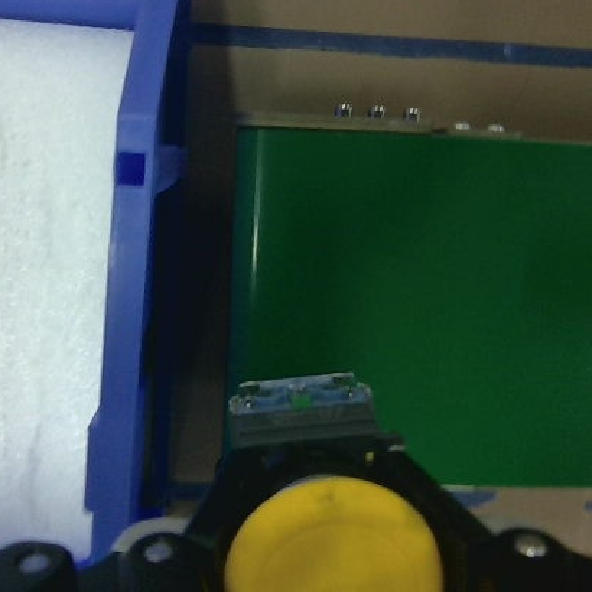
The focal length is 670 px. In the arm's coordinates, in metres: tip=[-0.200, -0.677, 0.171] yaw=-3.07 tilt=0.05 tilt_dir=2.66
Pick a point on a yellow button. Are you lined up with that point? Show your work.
Yellow button: pixel (332, 533)
Where the gripper would land: (282, 350)
Error right in the picture ≈ -0.002 m
Error up in the picture ≈ 0.012 m, ignoring height (the point only appears below the landing spot because of the viewpoint)
Picture right, in the arm's axes = (cos(yaw), sin(yaw)) = (cos(-3.07), sin(-3.07)) = (-0.997, -0.072)
Picture up, in the arm's axes = (-sin(yaw), cos(yaw)) = (0.072, -0.997)
Move = error right · picture right + error up · picture up = -0.002 · (-0.997, -0.072) + 0.012 · (0.072, -0.997) = (0.003, -0.012) m
New position = tip + move = (-0.200, -0.677) + (0.003, -0.012) = (-0.197, -0.689) m
Distance to move = √(0.003² + (-0.012)²) = 0.012 m
Lined up (within 0.02 m)? 0.012 < 0.02, so yes
